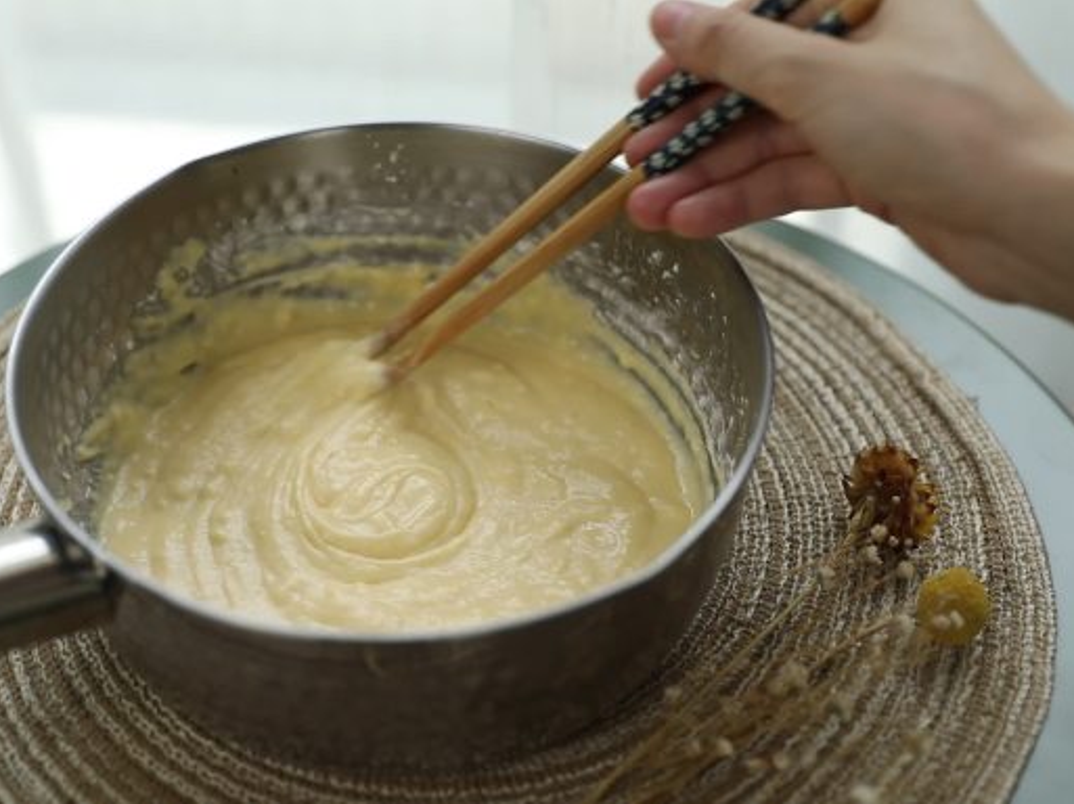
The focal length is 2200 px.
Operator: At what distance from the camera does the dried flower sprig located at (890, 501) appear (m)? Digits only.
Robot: 0.580
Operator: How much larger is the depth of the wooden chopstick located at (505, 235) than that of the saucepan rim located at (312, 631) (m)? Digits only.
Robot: 0.133
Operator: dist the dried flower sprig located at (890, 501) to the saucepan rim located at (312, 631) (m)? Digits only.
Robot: 0.175
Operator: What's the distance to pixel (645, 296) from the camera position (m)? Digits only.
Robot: 0.655
